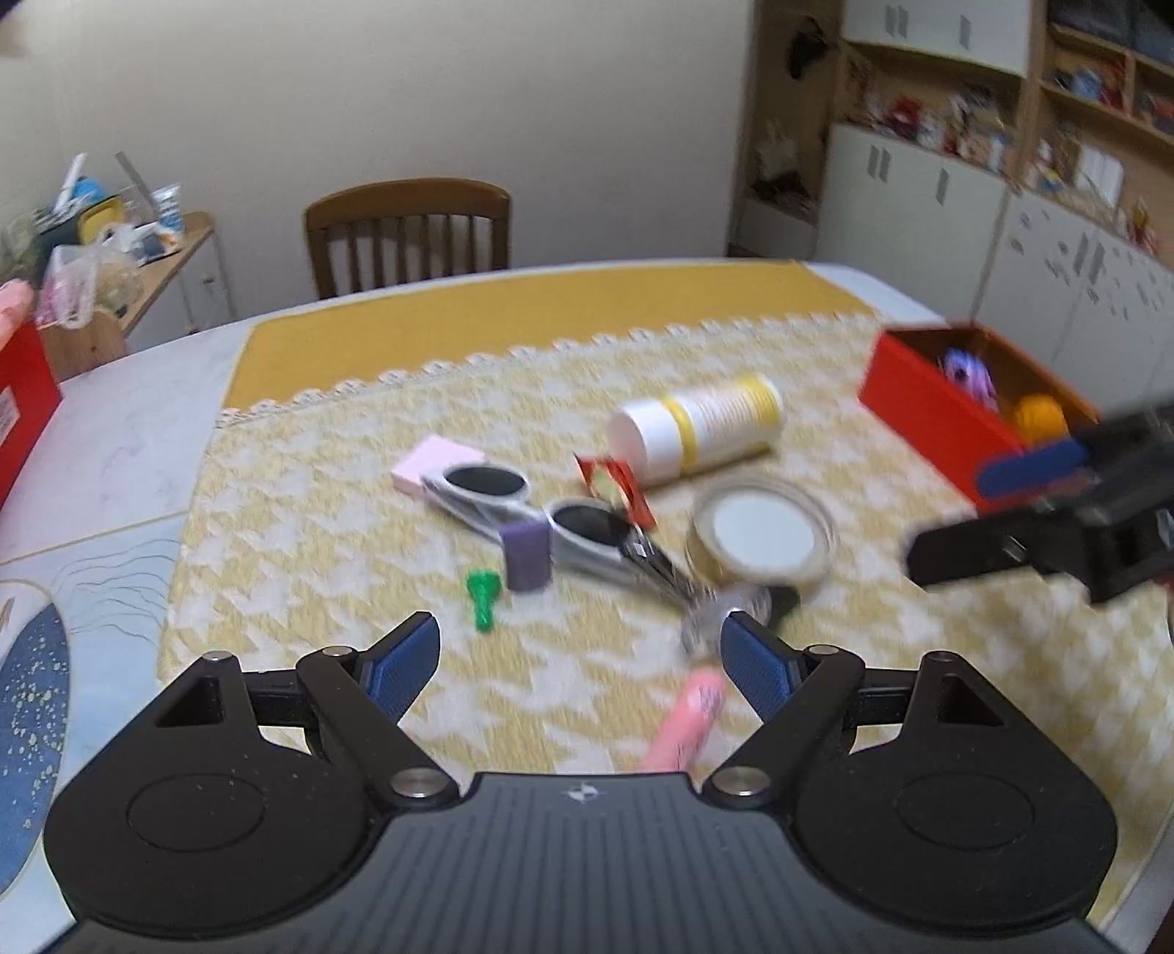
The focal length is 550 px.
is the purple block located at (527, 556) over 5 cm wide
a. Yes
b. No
b
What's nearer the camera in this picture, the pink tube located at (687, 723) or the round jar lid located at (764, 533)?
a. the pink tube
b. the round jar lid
a
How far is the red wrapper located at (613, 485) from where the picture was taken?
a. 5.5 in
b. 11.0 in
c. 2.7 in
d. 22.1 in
b
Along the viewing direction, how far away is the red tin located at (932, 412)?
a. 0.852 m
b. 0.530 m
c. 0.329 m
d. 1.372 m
c
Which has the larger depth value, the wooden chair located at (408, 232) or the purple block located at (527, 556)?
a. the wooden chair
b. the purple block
a
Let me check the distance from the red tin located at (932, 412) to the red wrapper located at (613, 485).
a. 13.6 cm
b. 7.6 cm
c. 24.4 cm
c
